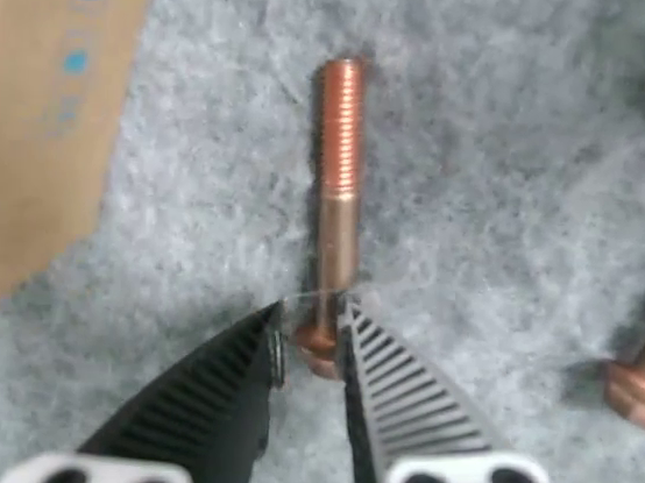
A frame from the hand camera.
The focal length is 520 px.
Question: Estimate the distance from the camera to the spot at pixel <167, 393>. Answer in a sentence.
Answer: From the lens, the spot at pixel <167, 393> is about 96 millimeters away.

Question: How much further from the lens than the bolt at pixel <335, 187> is the spot at pixel <505, 391>? Answer in a sentence.
Answer: The difference in camera distance, the spot at pixel <505, 391> minus the bolt at pixel <335, 187>, is 23 millimeters.

Question: the depth at the spot at pixel <449, 120>? Answer in a sentence.
Answer: In camera coordinates, the spot at pixel <449, 120> has a depth of 115 millimeters.

Question: What is the depth value of the spot at pixel <292, 86>? Answer in a sentence.
Answer: The spot at pixel <292, 86> appears at a camera distance of 115 millimeters.

